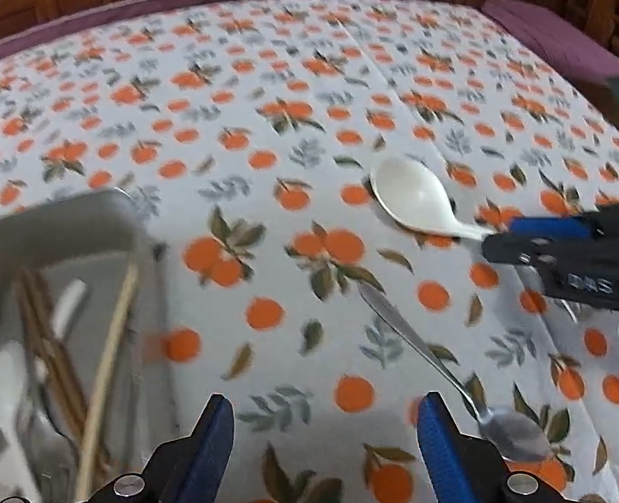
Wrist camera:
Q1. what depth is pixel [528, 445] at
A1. 7.3 in.

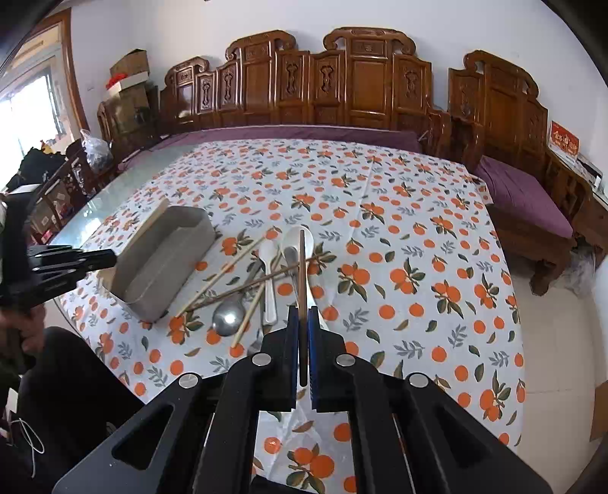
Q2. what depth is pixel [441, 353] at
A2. 9.1 in.

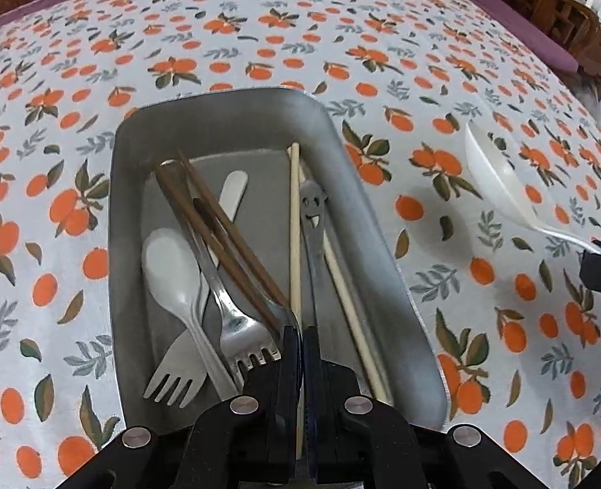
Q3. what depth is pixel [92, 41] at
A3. 12.5 in.

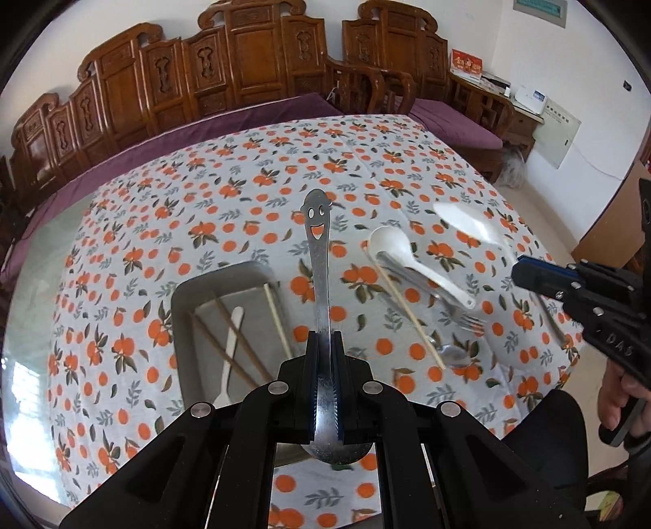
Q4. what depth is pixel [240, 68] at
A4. 33.2 in.

